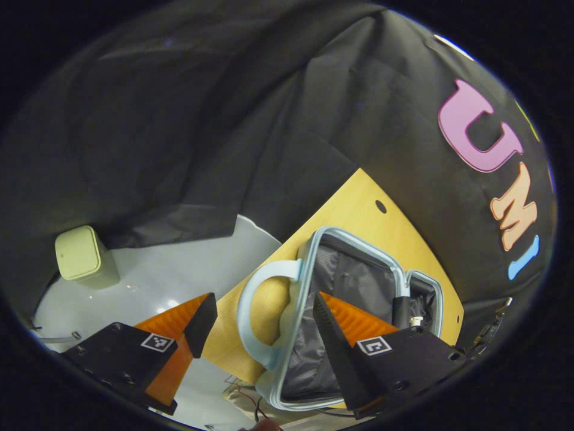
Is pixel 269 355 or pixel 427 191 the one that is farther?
pixel 427 191

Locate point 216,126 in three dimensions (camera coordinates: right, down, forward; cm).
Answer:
(-20.2, -30.3, 48.5)

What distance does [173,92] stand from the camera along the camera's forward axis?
0.889 ft

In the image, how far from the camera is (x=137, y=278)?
629 millimetres

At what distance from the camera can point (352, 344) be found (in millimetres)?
70

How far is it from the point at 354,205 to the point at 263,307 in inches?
15.14

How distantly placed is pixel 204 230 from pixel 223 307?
2.455 ft

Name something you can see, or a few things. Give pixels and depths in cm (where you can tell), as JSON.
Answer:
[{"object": "pale green square container", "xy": [82, 261]}, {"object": "white floor", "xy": [174, 281], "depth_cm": 71.9}, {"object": "suitcase", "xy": [342, 281], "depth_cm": 25.7}]

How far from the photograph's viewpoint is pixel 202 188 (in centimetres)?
66.3

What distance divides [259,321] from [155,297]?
0.749m

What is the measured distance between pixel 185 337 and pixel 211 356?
134mm

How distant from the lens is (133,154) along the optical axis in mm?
338

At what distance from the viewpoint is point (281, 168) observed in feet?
2.628

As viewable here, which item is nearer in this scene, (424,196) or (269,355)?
(269,355)

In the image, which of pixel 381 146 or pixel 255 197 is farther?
pixel 255 197

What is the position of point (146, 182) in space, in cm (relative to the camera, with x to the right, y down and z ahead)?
(-42.2, -11.6, 45.7)

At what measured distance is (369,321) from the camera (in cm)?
8.9

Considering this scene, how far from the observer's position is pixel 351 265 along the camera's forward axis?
0.279 metres
